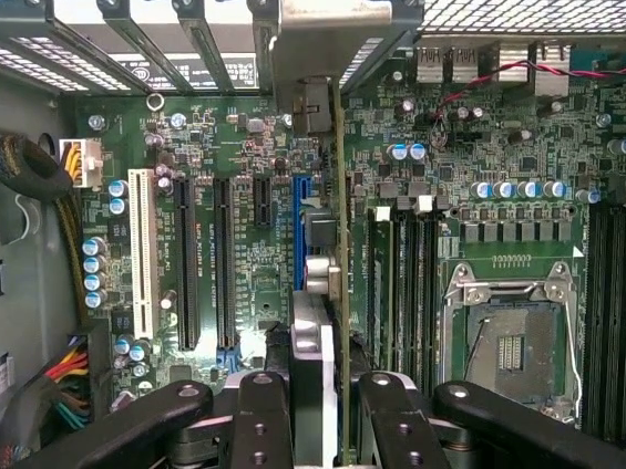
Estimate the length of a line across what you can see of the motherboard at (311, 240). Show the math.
Real span: about 27.4 cm
Edges: (84, 231), (589, 251)
Span in pixels = sqrt((589 - 84)^2 + (251 - 231)^2) = 505 px
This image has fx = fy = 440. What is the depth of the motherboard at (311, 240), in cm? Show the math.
Depth = focal length * real span / span in pixels = 440 * 27.4 / 505 = 23.9 cm
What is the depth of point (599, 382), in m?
0.244
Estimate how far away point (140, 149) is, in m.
0.226
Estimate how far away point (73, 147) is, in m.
0.200
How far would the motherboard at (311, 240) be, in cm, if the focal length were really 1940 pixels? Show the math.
Depth = focal length * real span / span in pixels = 1940 * 27.4 / 505 = 105.3 cm
